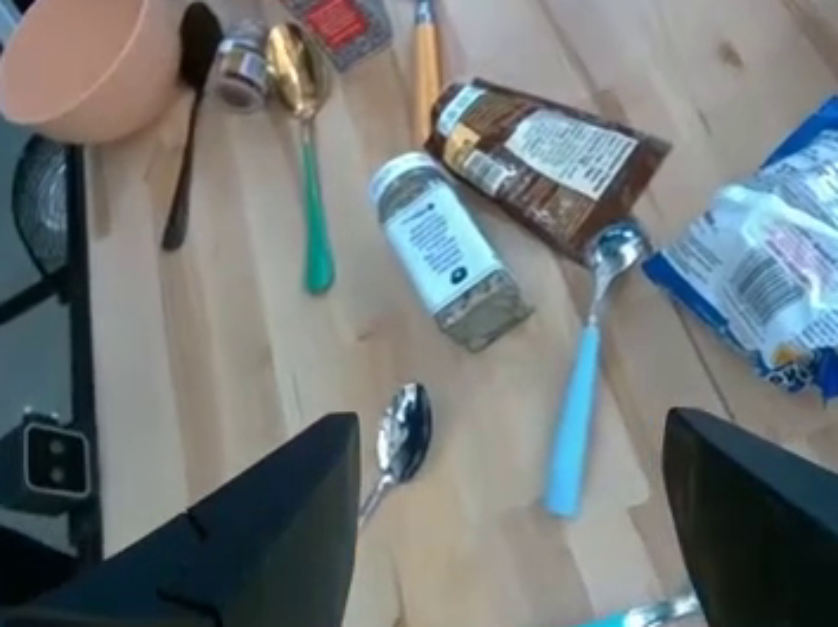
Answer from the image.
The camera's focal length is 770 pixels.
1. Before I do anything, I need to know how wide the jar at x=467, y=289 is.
42 mm.
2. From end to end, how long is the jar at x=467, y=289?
111 mm.
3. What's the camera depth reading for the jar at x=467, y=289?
374 mm.
